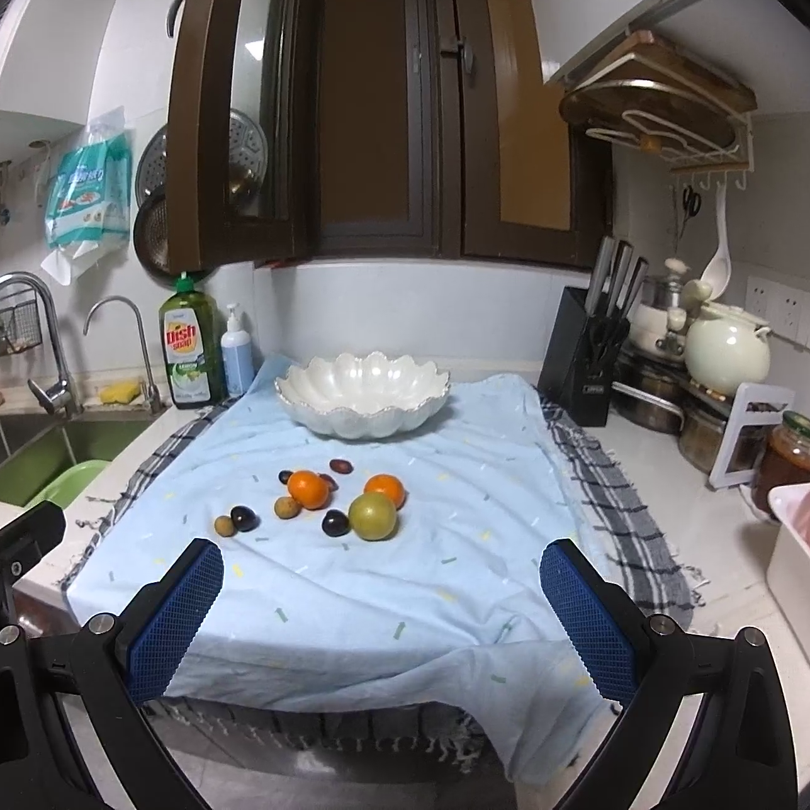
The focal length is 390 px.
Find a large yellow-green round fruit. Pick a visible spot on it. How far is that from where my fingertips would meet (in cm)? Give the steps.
Where the fingertips would meet: at (384, 532), depth ≈ 12.9 cm
Large yellow-green round fruit: at (371, 513), depth ≈ 37.2 cm
Ahead = object depth − fingertip depth = 37.2 − 12.9 = 24.3 cm
Right of the fingertips ≈ -1.1 cm
Down from the fingertips ≈ 4.9 cm
Distance = √(ahead² + right² + down²) = √(24.3² + (-1.1)² + 4.9²) = 24.8 cm
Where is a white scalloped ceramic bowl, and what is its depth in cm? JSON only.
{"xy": [350, 396], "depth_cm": 71.9}
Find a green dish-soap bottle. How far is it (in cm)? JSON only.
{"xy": [189, 316], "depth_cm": 62.3}
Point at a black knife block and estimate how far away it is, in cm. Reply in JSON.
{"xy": [577, 385], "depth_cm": 60.2}
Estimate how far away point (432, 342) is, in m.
0.763
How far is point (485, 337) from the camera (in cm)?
75.6
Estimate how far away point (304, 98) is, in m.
0.574
